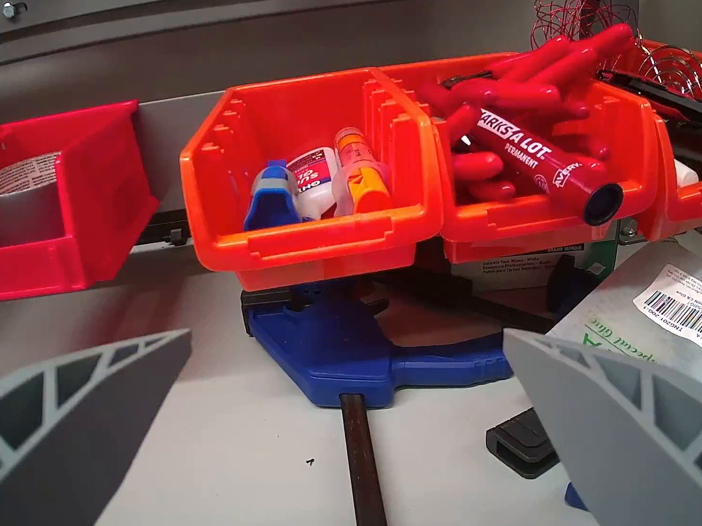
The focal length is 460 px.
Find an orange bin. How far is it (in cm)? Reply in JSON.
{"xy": [221, 171], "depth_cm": 20.6}
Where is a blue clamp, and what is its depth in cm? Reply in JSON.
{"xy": [318, 332], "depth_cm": 28.1}
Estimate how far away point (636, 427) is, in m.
0.064
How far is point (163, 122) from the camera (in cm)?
31.6
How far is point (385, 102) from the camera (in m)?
0.230
